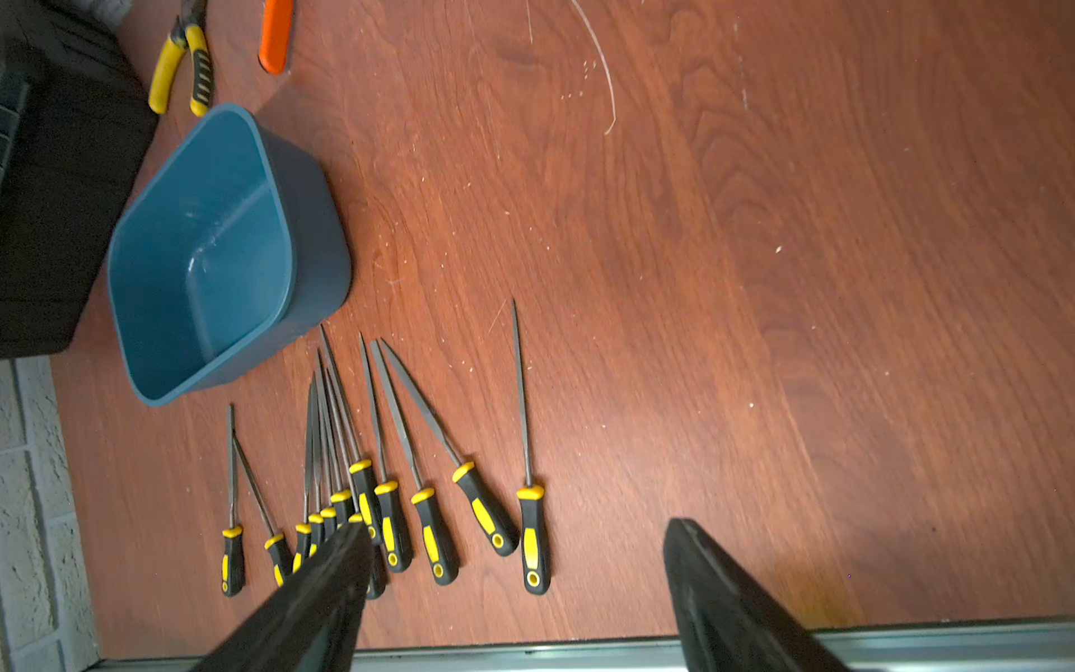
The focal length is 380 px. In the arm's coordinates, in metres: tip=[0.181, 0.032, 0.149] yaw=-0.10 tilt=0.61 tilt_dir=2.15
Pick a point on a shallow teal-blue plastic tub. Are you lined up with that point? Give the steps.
Shallow teal-blue plastic tub: pixel (229, 260)
Going straight down, the gripper lands at: (620, 421)
Gap right in the image ≈ -0.375 m
Gap up in the image ≈ 0.113 m
Image right, in the arm's axes = (cos(yaw), sin(yaw)) = (cos(-0.10), sin(-0.10)) = (0.995, -0.100)
Image up, in the arm's axes = (-sin(yaw), cos(yaw)) = (0.100, 0.995)
Move = gap right × image right + gap up × image up = -0.375 × (0.995, -0.100) + 0.113 × (0.100, 0.995) = (-0.362, 0.150) m
Goal = tip + move = (0.181, 0.032) + (-0.362, 0.150) = (-0.181, 0.182) m
Length of the move = √((-0.362)² + 0.150²) = 0.392 m
Lined up (within 0.02 m)? 0.392 ≥ 0.02, so no
